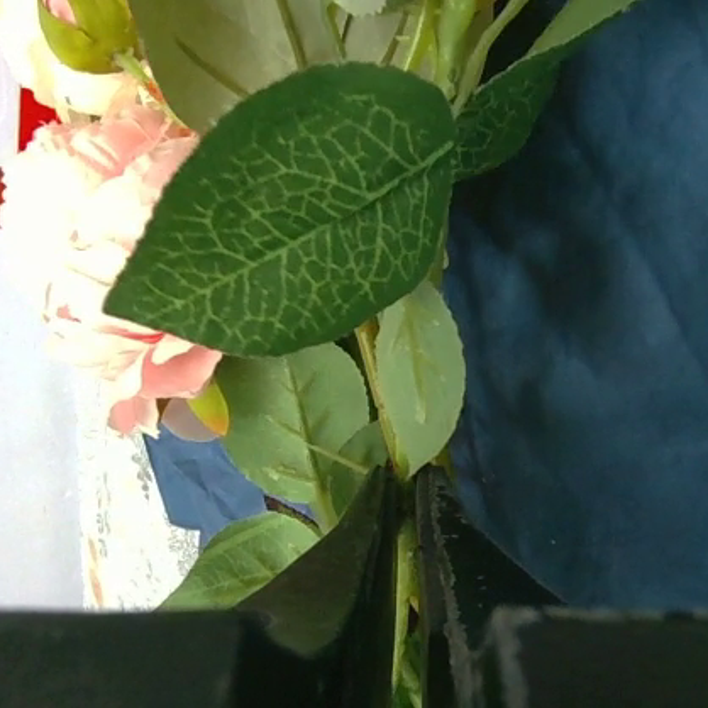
**Question:** How much is the width of the big leaf at column 298, row 217 (millimeters)?
**Answer:** about 37 millimetres

**Question:** Estimate depth: the big leaf at column 298, row 217. Use millimeters.
**Answer:** about 98 millimetres

